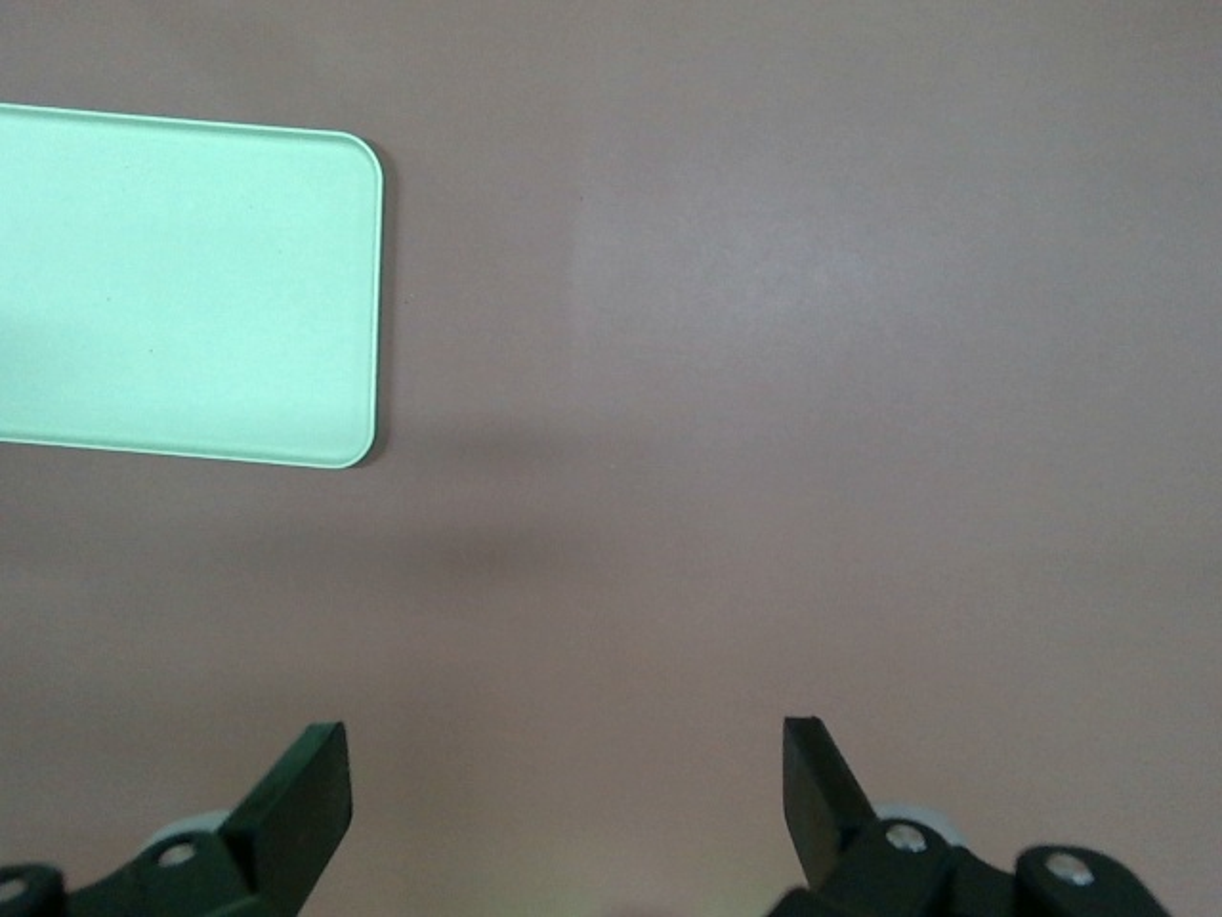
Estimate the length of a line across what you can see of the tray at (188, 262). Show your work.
True span ≈ 26.6 cm
Edges: (171, 454), (199, 123)
Apparent span = √((199 − 171)² + (454 − 123)²) = 332 px
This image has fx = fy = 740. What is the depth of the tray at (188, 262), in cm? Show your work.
Distance = focal length × true span / apparent span = 740 × 26.6 / 332 = 59.3 cm
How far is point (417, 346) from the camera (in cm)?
60.2
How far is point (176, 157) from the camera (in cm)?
57.7
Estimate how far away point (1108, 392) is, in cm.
59.4
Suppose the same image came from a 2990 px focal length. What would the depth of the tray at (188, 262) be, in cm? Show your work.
Distance = focal length × true span / apparent span = 2990 × 26.6 / 332 = 239.6 cm
